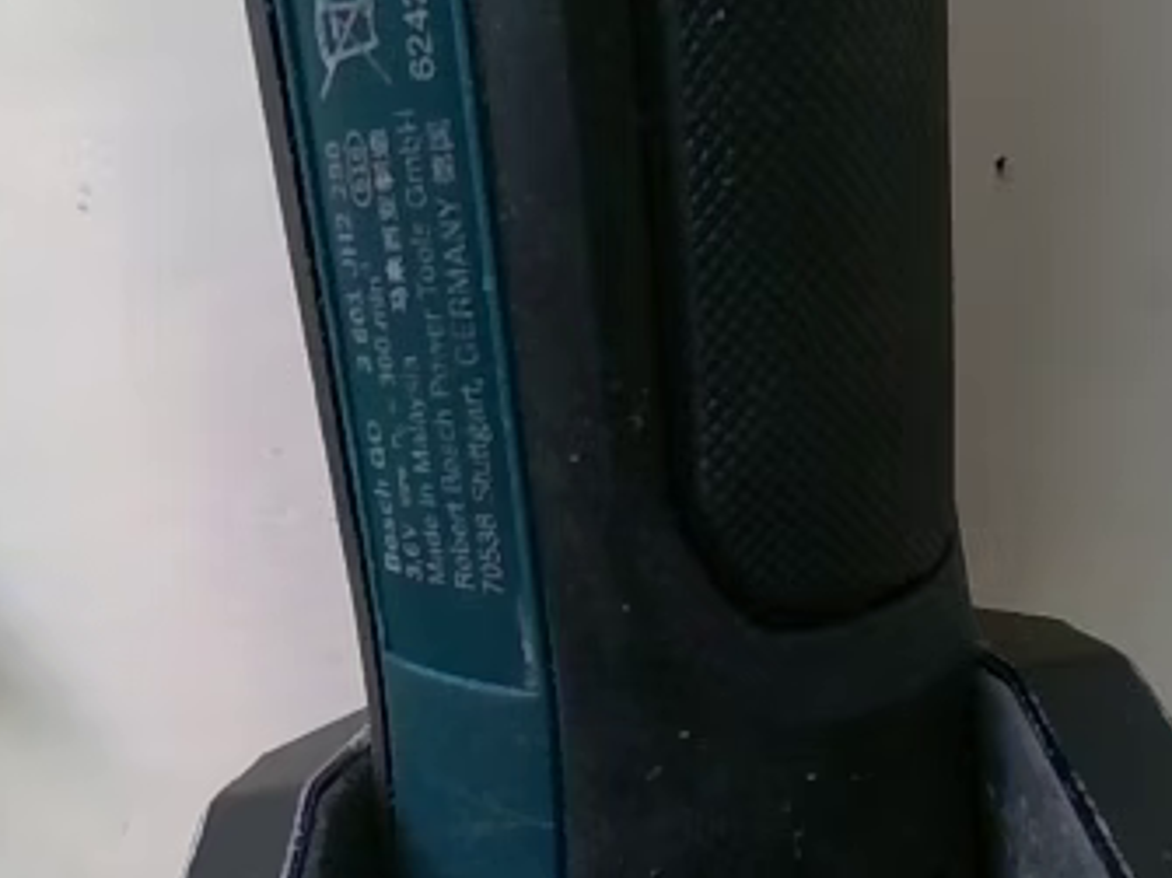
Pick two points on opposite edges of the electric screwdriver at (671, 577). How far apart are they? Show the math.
True size ≈ 3.3 cm
Endpoints: (358, 589), (960, 566)
Apparent size = √((960 − 358)² + (589 − 566)²) = 602 px
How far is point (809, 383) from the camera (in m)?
0.07
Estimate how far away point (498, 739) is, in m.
0.07
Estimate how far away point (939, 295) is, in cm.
6.8
